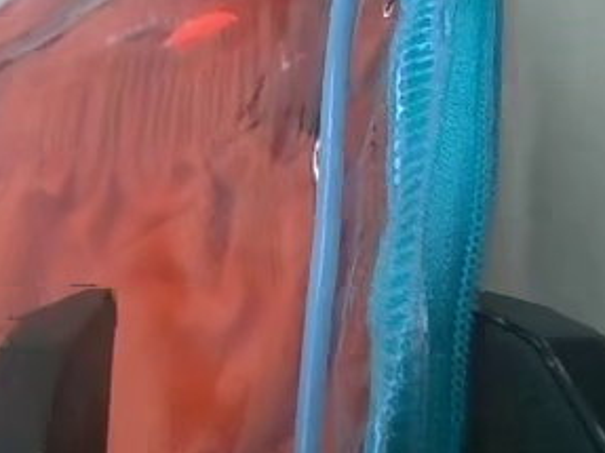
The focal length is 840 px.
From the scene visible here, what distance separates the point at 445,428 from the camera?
0.087 meters

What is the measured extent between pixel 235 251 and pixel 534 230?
5.0cm

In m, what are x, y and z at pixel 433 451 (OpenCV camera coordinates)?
(0.013, 0.023, 0.086)

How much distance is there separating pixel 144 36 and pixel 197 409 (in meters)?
0.095

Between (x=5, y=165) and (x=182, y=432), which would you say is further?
(x=5, y=165)

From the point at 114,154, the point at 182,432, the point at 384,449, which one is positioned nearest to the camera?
the point at 384,449

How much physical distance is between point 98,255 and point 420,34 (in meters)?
0.080

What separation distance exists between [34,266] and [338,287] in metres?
0.086

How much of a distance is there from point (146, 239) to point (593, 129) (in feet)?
0.269

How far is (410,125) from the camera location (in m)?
0.105

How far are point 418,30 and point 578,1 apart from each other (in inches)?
2.50

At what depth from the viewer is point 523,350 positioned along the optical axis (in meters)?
0.080

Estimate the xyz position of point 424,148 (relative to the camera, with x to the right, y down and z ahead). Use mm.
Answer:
(14, -9, 102)

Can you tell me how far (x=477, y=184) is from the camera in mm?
104

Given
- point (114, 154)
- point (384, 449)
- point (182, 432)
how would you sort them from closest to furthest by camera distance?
point (384, 449)
point (182, 432)
point (114, 154)

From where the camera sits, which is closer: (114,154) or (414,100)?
(414,100)

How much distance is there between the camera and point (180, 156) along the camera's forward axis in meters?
0.167

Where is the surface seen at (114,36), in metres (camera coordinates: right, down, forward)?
(-0.044, -0.045, 0.192)

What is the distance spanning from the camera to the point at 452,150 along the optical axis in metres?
0.103

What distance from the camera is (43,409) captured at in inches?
2.64

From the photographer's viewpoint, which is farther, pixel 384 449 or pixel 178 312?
pixel 178 312

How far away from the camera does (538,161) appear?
15.1cm

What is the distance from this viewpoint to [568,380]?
0.074m
